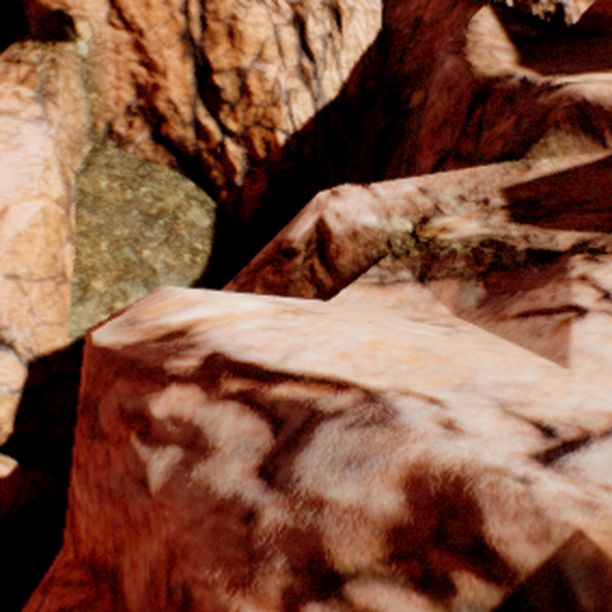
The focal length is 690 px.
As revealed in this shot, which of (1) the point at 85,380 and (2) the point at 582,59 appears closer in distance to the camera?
(1) the point at 85,380

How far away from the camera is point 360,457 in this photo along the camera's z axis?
4.96m

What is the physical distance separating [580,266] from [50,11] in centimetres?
1780

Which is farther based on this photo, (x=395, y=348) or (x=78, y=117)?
(x=78, y=117)

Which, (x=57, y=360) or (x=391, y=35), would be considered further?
(x=391, y=35)

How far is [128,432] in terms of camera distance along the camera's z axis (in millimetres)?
6051

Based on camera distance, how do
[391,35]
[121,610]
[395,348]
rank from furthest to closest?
1. [391,35]
2. [395,348]
3. [121,610]

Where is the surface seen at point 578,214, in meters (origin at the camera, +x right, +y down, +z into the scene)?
(4.84, -1.63, 11.50)

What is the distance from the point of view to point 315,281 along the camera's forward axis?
12.3 metres

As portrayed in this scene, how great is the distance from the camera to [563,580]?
147 inches

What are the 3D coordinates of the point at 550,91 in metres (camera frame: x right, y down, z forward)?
(5.58, -4.90, 14.67)

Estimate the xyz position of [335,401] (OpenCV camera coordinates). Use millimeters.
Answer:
(267, 735, 5571)

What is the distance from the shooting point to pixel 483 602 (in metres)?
3.96

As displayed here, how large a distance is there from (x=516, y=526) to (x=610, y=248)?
22.6 ft

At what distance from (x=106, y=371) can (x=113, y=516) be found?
4.16 feet

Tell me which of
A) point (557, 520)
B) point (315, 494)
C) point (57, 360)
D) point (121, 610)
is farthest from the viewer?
point (57, 360)

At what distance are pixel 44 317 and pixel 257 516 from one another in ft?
41.0

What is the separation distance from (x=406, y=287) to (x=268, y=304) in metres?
3.77

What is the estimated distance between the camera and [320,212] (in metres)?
12.8

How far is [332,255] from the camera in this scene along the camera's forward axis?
485 inches

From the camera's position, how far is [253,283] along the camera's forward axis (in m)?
12.8

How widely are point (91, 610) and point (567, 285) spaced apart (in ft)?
21.1

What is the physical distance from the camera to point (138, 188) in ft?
67.6
